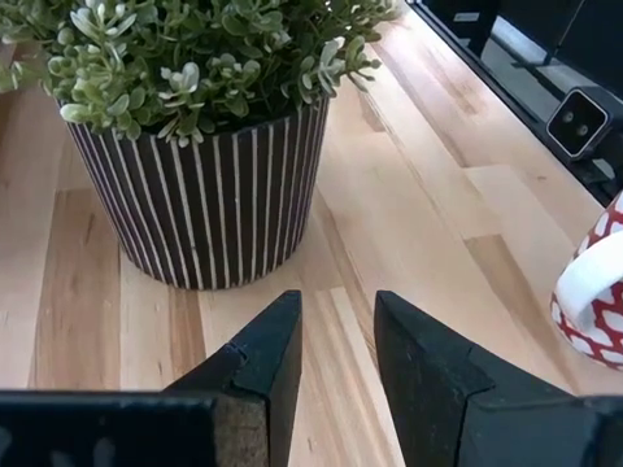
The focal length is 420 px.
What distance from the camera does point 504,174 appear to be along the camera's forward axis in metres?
0.351

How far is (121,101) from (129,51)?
21 mm

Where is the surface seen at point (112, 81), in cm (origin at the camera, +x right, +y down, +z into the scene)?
(-5.9, -4.5, 12.2)

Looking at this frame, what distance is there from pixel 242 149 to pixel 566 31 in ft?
9.029

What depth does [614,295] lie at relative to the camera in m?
0.205

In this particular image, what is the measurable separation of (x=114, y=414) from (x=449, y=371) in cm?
4.9

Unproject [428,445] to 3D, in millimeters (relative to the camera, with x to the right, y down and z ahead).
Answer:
(20, 37, 72)

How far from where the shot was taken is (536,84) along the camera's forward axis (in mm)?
2228

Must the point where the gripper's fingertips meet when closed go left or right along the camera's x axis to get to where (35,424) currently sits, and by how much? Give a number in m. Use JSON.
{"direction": "left", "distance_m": 0.031}

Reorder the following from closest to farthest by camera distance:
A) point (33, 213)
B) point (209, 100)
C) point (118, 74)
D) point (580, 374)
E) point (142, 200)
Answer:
point (118, 74)
point (209, 100)
point (142, 200)
point (580, 374)
point (33, 213)

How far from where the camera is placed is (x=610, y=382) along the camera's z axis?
0.783ft

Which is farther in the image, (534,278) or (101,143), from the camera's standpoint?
(534,278)

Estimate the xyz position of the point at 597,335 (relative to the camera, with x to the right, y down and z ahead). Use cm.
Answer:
(15.3, 5.5, 22.5)

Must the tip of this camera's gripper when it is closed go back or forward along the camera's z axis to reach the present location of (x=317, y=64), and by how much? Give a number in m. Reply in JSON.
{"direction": "forward", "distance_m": 0.055}

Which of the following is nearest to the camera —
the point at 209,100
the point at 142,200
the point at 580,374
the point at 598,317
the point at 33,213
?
the point at 209,100

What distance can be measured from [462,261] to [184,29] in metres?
0.225

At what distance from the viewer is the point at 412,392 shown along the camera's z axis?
79mm

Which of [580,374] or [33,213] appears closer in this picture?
[580,374]

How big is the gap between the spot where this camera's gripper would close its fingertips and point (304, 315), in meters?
0.142

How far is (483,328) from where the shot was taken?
0.253m

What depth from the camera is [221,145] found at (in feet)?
0.549

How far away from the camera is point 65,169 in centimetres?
30.7

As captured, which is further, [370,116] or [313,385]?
[370,116]

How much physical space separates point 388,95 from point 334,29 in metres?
0.260

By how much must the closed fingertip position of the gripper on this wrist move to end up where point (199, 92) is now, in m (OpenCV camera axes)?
(-0.046, -0.067, 0.031)

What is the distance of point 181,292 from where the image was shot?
0.250 meters

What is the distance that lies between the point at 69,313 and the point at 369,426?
176 mm
